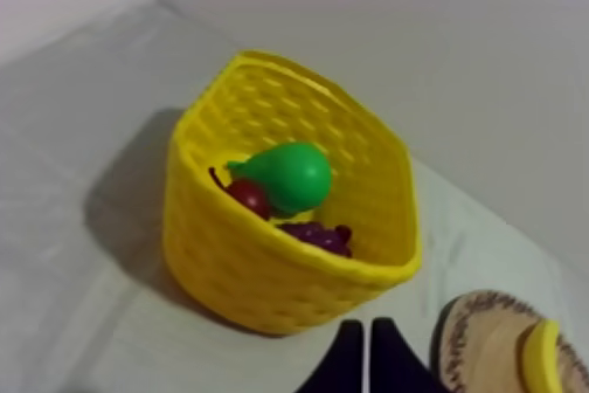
Operator: If the photo were rotated 360 degrees, which side would the banana end up on, left or right?
Robot: right
Operator: If the camera panned right, would the banana's distance from the centre of the view grow?
Robot: no
